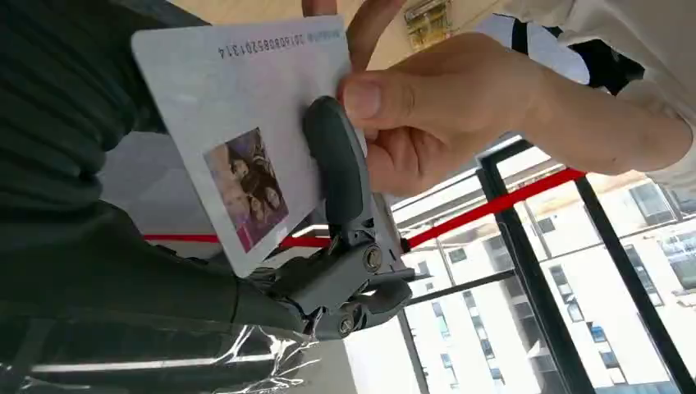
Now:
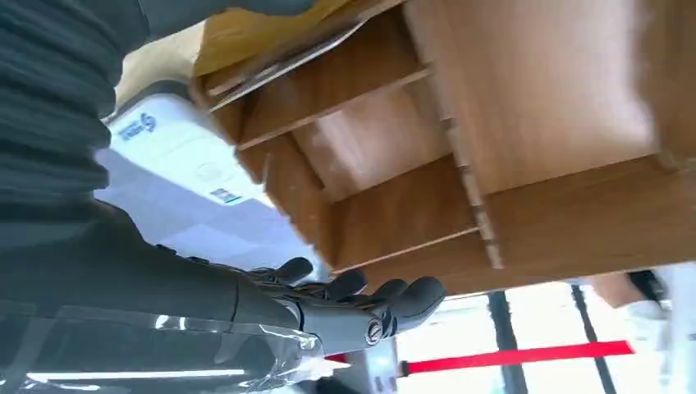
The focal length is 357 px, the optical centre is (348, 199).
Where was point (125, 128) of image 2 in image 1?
out of view
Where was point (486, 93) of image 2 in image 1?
out of view
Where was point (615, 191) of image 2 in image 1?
out of view
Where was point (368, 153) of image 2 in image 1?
out of view
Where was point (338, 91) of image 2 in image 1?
out of view
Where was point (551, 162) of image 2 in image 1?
out of view
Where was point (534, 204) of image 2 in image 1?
out of view
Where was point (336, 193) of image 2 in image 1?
out of view
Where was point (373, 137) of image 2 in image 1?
out of view
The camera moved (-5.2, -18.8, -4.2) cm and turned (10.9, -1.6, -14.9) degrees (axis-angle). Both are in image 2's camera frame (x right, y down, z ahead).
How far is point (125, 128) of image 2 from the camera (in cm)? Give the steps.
Same point in image 1: out of view, so can't triangulate
Estimated depth ≈ 23.7 cm
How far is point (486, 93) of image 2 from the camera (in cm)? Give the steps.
Same point in image 1: out of view, so can't triangulate
Estimated depth ≈ 18.8 cm
